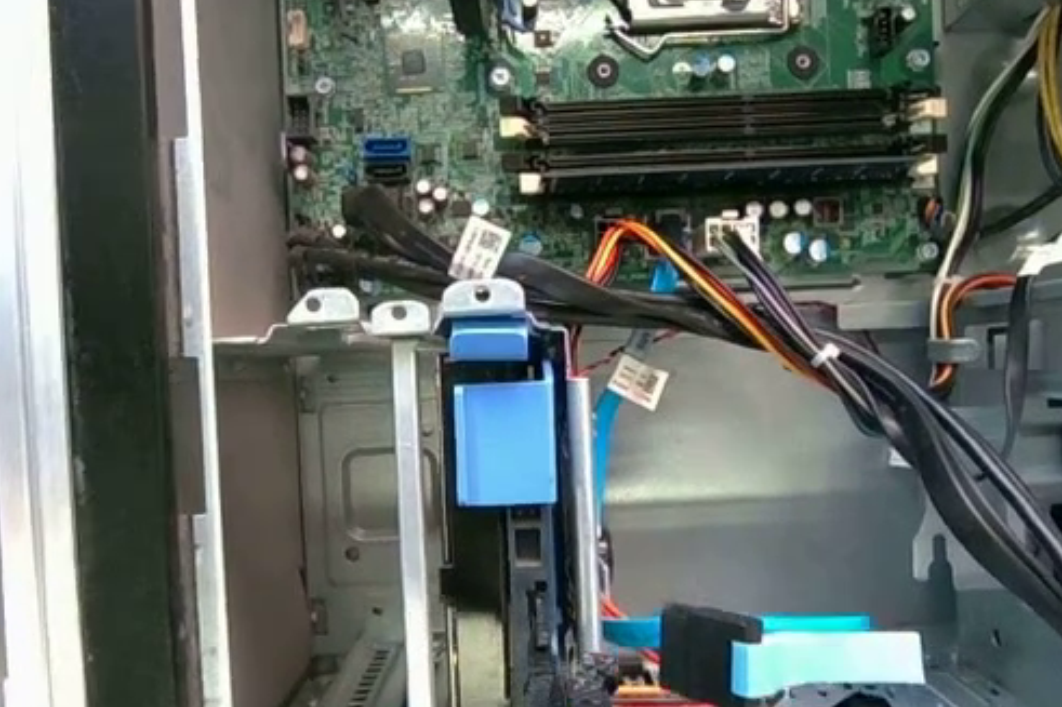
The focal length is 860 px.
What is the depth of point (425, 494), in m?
0.187
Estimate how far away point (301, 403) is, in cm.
33.8
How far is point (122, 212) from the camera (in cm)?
16.6
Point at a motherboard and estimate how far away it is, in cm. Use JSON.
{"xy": [541, 44], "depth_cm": 32.1}
